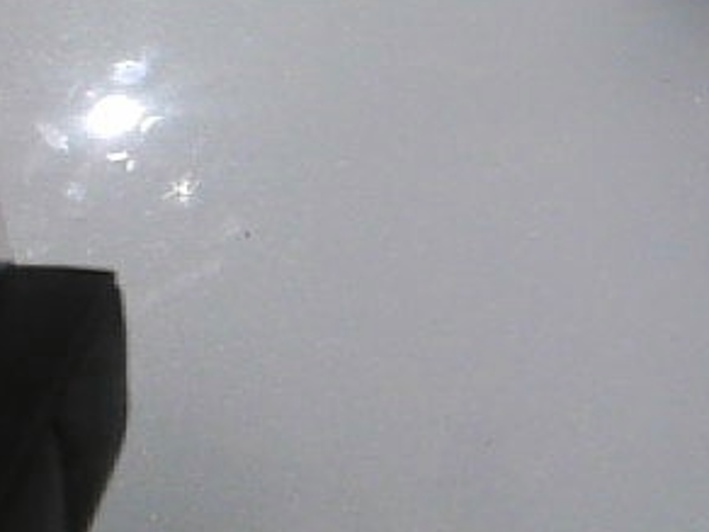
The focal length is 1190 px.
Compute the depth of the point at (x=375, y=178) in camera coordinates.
0.355 m.
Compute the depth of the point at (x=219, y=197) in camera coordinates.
0.356 m.
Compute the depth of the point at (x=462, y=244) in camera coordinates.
0.346 m.
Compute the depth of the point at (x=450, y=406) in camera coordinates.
0.330 m.
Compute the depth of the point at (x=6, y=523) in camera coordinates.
0.085 m.
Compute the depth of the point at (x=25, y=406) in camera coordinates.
0.094 m.
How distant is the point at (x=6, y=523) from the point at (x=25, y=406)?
0.011 m.
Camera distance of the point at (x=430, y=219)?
0.349 m.
